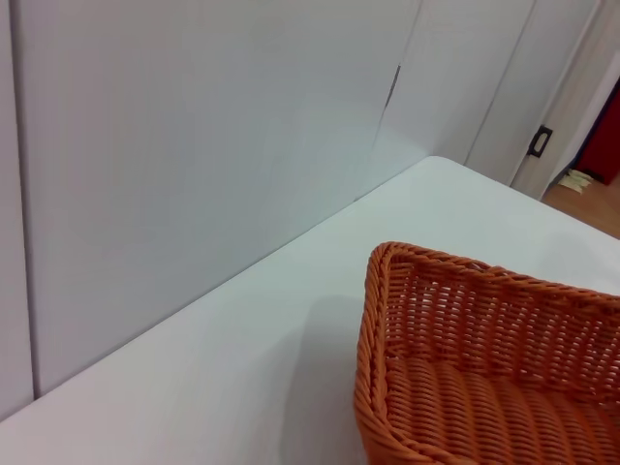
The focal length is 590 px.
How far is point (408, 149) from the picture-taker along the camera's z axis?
729 millimetres

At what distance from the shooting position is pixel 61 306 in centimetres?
35.4

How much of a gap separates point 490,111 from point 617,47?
1468 millimetres

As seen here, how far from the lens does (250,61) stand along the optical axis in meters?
0.38

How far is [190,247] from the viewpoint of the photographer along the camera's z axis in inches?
17.17

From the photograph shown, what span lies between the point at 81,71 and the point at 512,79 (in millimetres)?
832

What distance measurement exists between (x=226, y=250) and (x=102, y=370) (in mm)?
133

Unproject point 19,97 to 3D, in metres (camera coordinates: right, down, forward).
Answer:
(-0.124, -0.060, 0.261)

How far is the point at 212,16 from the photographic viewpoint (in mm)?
331

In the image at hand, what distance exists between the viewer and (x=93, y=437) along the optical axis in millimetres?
368

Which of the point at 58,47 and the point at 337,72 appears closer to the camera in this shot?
the point at 58,47

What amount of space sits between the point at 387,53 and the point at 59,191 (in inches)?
13.37

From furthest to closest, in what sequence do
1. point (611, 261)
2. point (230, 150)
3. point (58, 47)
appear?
point (611, 261)
point (230, 150)
point (58, 47)

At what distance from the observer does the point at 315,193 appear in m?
0.57

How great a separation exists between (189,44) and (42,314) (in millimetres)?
176

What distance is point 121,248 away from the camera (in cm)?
37.1

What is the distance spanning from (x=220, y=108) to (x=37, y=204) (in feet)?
0.43

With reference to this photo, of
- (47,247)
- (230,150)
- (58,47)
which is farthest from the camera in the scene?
(230,150)

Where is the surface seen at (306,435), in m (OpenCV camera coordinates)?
(0.002, 0.136, 0.402)

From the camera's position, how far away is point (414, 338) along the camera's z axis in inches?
18.12

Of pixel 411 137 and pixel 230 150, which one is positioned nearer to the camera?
pixel 230 150

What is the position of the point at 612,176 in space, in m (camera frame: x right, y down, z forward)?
(1.596, -0.301, 3.080)

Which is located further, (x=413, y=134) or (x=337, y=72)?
(x=413, y=134)
